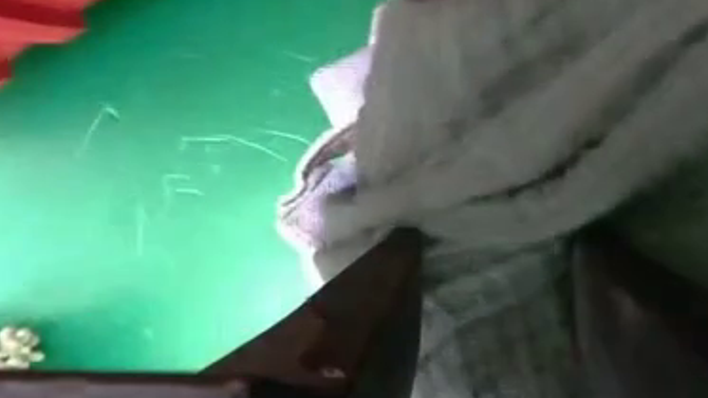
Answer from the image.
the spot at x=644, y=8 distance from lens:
9 cm
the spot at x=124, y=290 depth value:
21 cm
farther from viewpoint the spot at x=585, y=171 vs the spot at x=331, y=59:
the spot at x=331, y=59
